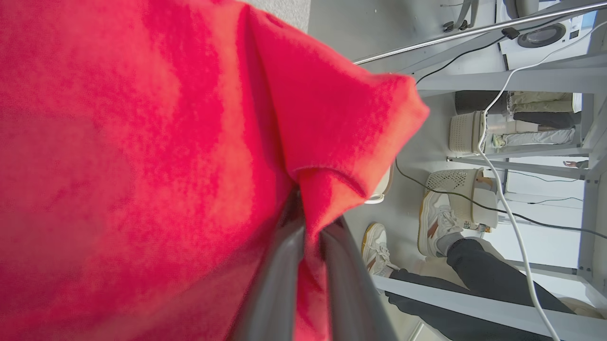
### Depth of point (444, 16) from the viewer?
About 1.48 m.

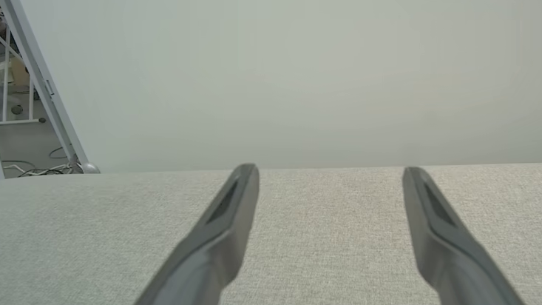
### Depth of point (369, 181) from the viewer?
About 0.44 m.

